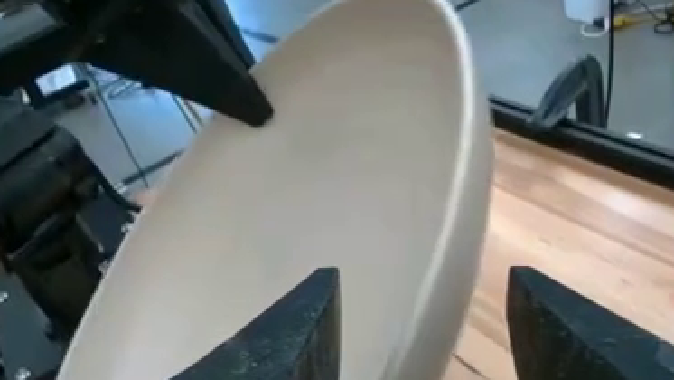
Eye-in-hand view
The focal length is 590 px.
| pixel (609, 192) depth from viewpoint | 0.42 metres |
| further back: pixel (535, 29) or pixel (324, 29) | pixel (535, 29) |
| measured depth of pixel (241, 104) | 0.24 metres |
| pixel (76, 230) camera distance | 0.41 metres |
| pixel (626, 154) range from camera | 0.43 metres |
